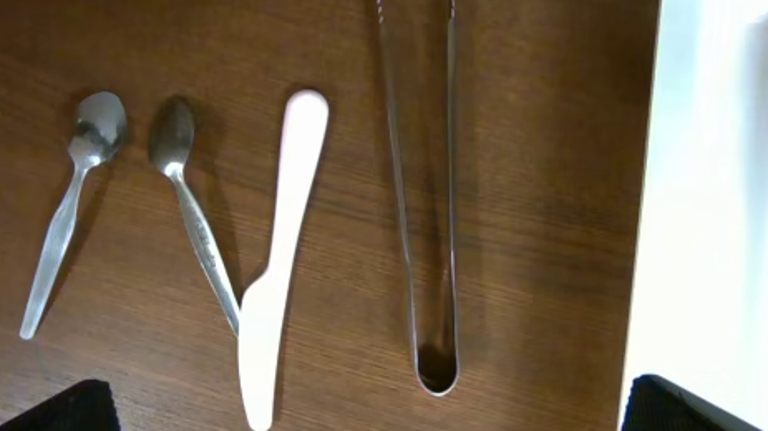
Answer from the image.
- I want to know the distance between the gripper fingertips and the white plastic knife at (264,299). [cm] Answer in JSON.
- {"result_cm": 19.0}
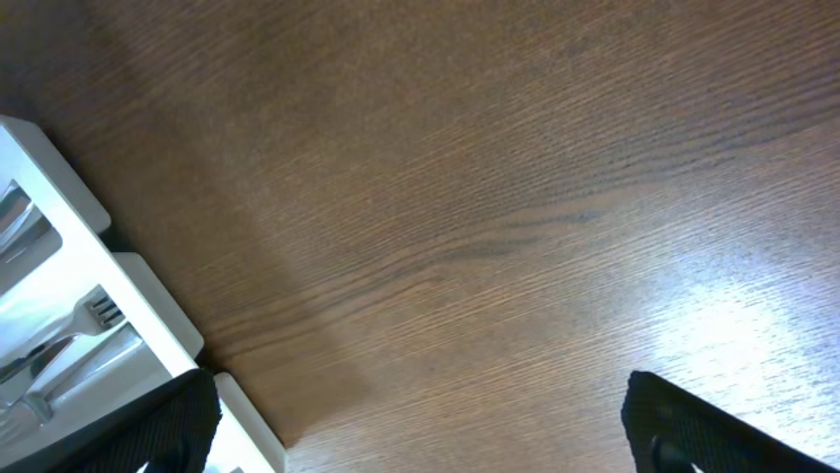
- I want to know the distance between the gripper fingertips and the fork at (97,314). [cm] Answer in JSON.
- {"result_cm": 30.3}
